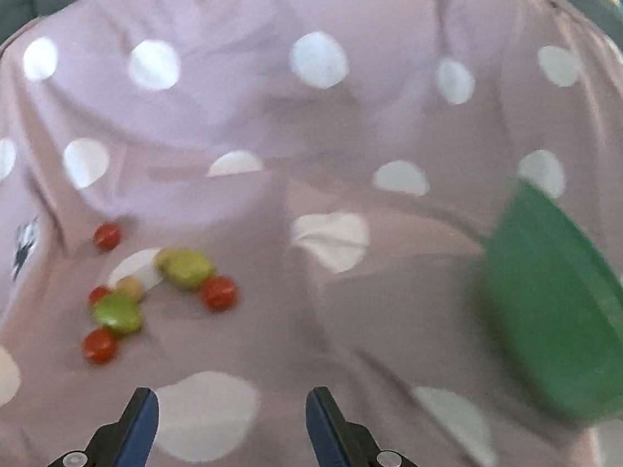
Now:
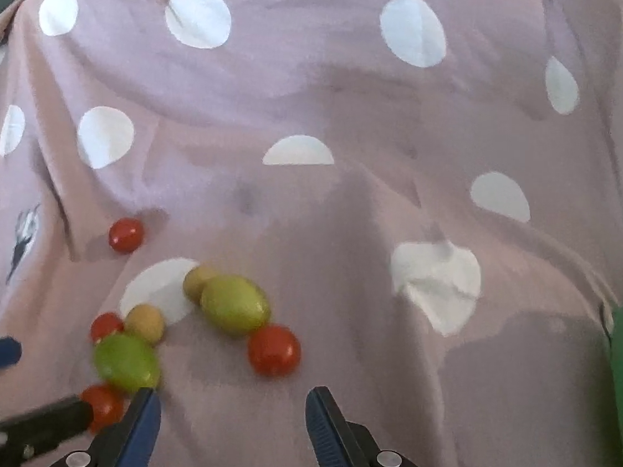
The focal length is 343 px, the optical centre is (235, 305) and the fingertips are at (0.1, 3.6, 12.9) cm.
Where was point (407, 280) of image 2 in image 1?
[303, 237]
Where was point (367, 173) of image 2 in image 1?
[286, 173]
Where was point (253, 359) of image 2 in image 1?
[206, 300]
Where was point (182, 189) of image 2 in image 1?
[148, 199]
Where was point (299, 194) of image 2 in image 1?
[235, 194]
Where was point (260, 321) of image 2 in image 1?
[208, 274]
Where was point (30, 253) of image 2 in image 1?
[33, 254]
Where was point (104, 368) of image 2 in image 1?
[101, 319]
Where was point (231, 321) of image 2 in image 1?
[189, 278]
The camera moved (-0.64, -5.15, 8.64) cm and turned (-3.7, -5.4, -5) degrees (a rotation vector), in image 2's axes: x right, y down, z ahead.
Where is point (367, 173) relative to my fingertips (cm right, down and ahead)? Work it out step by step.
In image 1: (286, 173)
Lens distortion: too large to triangulate
Estimated depth ~ 24.4 cm
Right of the camera ~ 10.5 cm
Down from the camera ~ -10.6 cm
Offset = (right, down, depth) - fingertips = (10.5, -10.6, 24.4) - (0.1, 3.6, 12.9) = (10.4, -14.2, 11.5) cm
Would the fingertips close on that exact spot? no
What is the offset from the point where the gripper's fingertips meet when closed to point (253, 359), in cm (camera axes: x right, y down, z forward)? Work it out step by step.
In image 1: (206, 300)
Lens distortion: small
Without the rotation = (206, 300) rotated by (3.7, 5.4, 5) degrees = (240, 277)
Disparity in y = 277 - 359 = -82 px
Pixels from centre = 277 - 305 = -28 px
Depth = (focal length * move down - pixels from centre * move ahead) / disparity = (343 * (-5.15) - (-28) * 8.64) / (-82) = (-1766.45 - (-241.92)) / (-82) = -1524.53 / (-82) = 18.6 cm
Right of the camera = (x - centre x) * depth / focal length = (253 - 235) * 18.6 / 343 = 1.0 cm
Down from the camera = (y - centre y) * depth / focal length = (359 - 305) * 18.6 / 343 = 2.9 cm
Offset = (right, down, depth) - fingertips = (1.0, 2.9, 18.6) - (0.1, 3.6, 12.9) = (0.9, -0.7, 5.7) cm
Would the fingertips close on that exact spot? no
